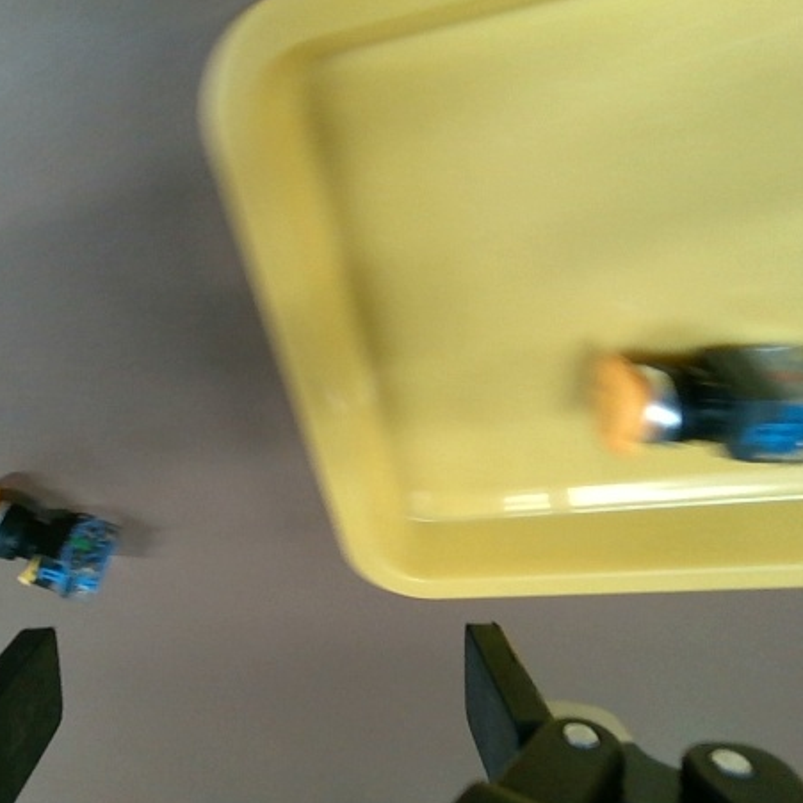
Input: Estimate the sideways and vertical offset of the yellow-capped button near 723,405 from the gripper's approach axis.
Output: right 15.7 cm, up 4.4 cm
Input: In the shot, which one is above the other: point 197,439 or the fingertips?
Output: point 197,439
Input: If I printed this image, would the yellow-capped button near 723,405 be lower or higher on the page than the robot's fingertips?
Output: higher
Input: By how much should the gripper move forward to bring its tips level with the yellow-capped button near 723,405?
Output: 8.0 cm
